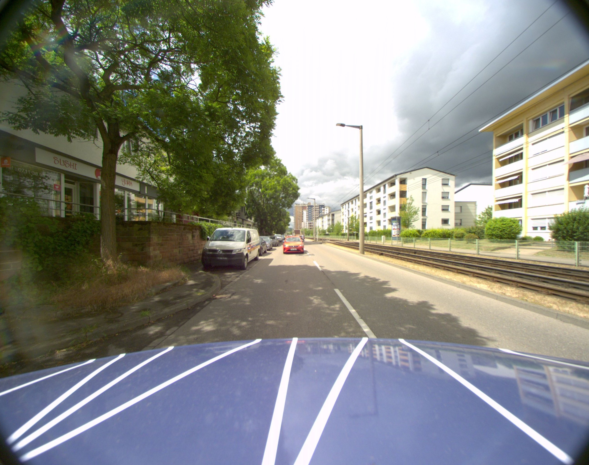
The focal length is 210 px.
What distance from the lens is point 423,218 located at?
42.1 metres

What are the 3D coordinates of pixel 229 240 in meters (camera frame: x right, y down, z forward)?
(-3.43, 0.27, 10.74)

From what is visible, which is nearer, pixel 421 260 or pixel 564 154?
pixel 421 260

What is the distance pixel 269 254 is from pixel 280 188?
14291mm

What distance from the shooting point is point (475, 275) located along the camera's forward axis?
8.73 metres

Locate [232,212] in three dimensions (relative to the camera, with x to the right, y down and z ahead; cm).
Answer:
(-228, -79, 743)

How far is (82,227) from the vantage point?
588cm

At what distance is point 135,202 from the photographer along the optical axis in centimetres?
1254

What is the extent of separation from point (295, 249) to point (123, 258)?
37.5ft

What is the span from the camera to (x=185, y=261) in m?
9.30

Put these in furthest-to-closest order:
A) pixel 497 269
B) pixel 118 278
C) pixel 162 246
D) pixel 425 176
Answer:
pixel 425 176 > pixel 497 269 > pixel 162 246 > pixel 118 278

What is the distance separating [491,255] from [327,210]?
116 feet

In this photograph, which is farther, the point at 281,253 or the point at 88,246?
the point at 281,253

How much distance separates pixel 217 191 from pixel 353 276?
573 cm

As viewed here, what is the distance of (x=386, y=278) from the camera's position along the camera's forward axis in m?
7.63

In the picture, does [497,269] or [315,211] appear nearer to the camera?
[497,269]

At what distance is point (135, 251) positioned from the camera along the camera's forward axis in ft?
22.8

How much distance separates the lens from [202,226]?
427 inches

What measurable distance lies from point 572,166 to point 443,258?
17.4 m

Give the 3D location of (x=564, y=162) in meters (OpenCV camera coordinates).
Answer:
(24.22, -6.51, 18.61)

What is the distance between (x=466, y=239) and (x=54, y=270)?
27684 millimetres

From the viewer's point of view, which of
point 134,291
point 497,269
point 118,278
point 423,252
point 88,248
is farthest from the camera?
point 423,252

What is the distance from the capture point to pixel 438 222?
42.1 metres
